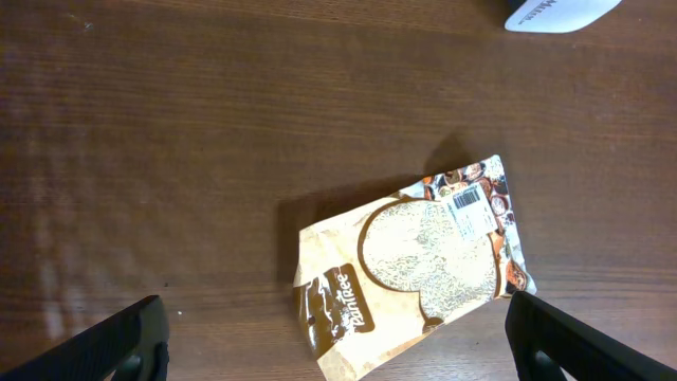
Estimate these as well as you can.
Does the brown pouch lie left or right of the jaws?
right
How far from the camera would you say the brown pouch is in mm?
326 mm
